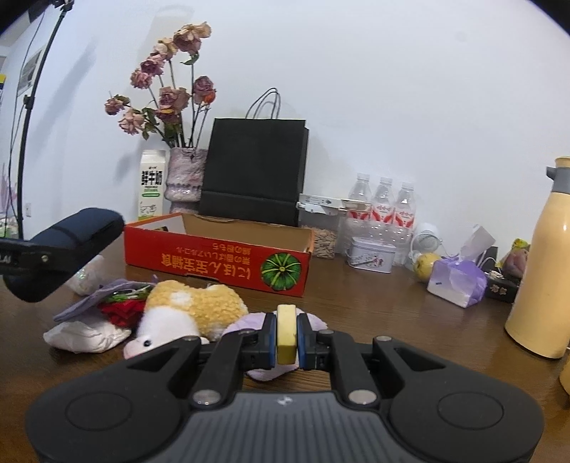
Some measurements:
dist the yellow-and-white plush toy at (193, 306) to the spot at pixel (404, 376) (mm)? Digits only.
203
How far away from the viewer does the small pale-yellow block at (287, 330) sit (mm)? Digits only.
116
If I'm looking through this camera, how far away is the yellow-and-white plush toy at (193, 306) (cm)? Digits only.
22.7
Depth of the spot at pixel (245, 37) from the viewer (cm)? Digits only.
63.7
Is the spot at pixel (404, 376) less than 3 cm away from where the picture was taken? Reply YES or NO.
NO
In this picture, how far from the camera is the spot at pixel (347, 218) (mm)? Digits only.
656
